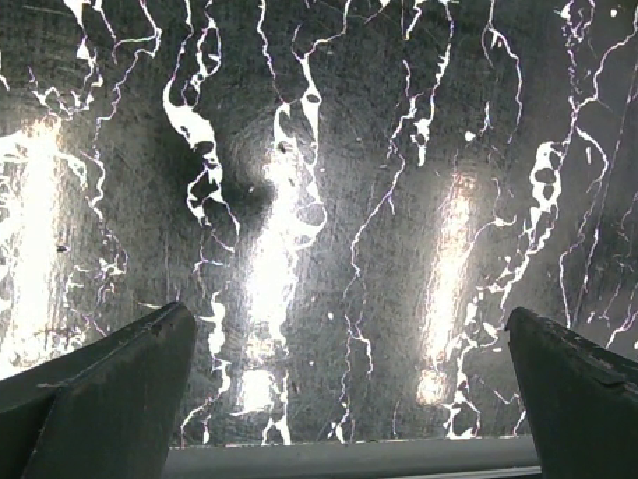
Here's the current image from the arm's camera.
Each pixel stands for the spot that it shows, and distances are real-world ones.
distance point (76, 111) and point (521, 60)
243 mm

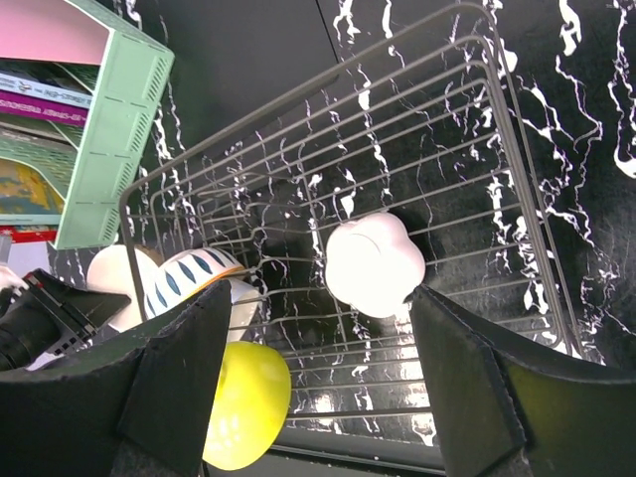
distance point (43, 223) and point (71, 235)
38 mm

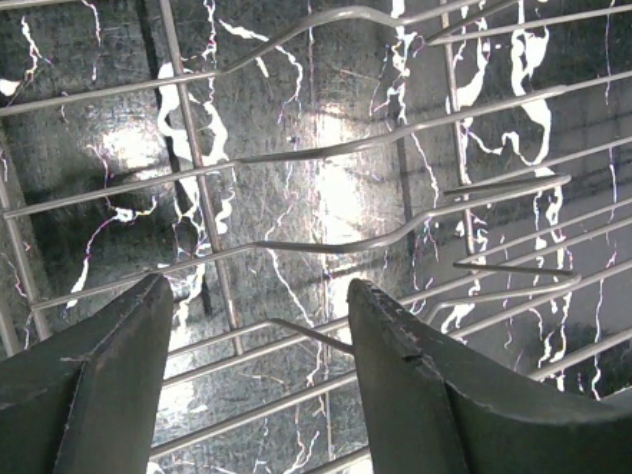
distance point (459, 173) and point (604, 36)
112 mm

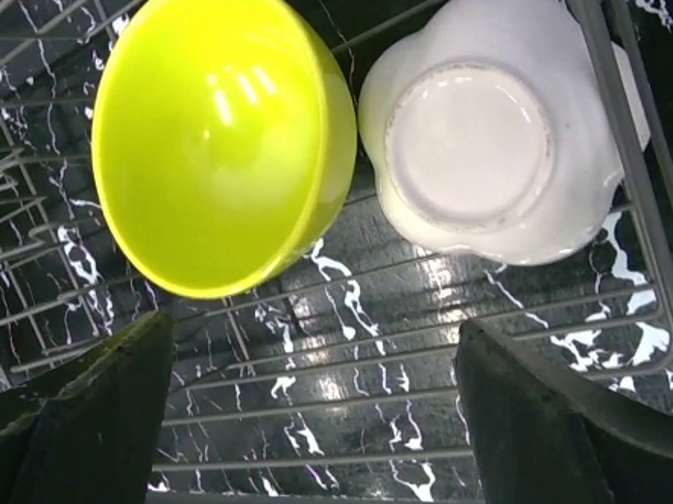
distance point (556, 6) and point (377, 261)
134 mm

